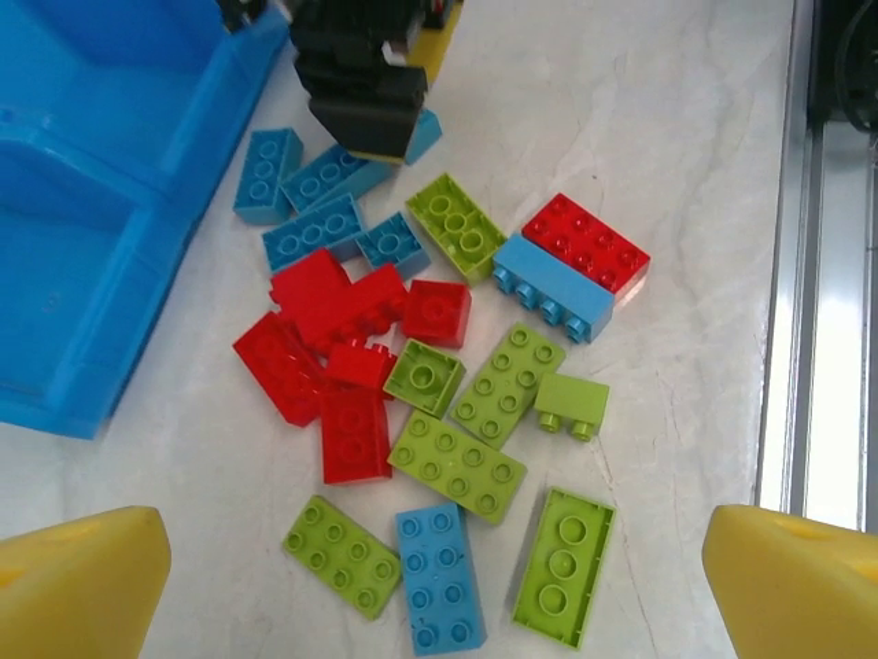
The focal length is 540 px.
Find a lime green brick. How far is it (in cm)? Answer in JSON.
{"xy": [501, 391], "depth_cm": 28.3}
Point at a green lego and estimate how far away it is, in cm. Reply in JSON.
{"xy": [453, 463], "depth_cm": 26.6}
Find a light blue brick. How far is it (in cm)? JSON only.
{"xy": [568, 298], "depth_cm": 26.8}
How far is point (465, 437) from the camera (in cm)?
26.9
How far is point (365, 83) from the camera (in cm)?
26.6
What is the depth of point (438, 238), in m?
0.311
